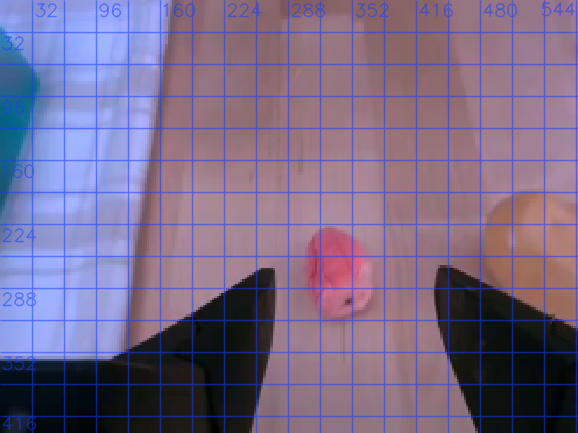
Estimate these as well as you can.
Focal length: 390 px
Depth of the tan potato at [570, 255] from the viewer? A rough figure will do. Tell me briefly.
Looks like 13 cm.

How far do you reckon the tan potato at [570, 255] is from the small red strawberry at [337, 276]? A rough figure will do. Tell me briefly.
Somewhere around 8 cm.

